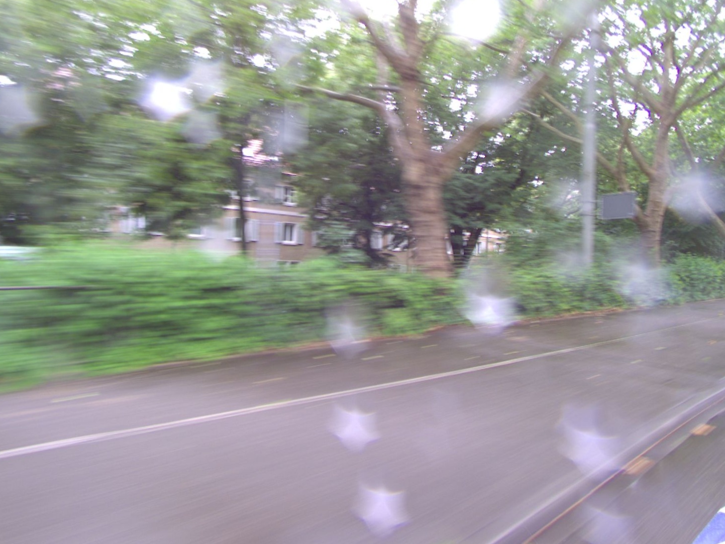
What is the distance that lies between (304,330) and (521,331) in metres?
4.44

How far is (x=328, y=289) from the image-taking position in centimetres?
785

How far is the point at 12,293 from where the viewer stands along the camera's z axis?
18.7 feet

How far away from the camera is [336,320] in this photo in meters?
8.27

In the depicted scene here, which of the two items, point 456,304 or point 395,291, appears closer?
point 395,291

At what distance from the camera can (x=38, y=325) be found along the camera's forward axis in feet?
18.4

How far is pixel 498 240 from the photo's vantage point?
14721mm

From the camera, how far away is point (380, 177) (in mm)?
26485

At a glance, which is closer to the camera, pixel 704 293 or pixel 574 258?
pixel 574 258

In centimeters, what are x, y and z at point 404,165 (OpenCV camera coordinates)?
(96, -234, 1133)

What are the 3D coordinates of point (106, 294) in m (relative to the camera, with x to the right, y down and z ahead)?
(-3.13, 0.26, 5.88)

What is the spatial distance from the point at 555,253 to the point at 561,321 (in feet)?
14.9

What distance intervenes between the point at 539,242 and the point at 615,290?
8.63 feet

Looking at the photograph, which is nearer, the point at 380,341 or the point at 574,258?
the point at 380,341

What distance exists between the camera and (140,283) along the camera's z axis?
242 inches

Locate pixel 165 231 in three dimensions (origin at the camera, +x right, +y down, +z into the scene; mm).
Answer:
(-9688, -1901, 23862)

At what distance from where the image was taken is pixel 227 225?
35.4m

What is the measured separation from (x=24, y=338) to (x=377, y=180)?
877 inches

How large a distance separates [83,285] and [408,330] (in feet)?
18.1

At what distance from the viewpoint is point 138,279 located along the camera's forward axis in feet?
19.8

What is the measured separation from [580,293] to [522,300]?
263 cm

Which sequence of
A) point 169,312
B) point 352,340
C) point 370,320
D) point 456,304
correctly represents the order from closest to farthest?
point 169,312
point 352,340
point 370,320
point 456,304

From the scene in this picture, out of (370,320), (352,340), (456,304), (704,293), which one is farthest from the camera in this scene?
(704,293)
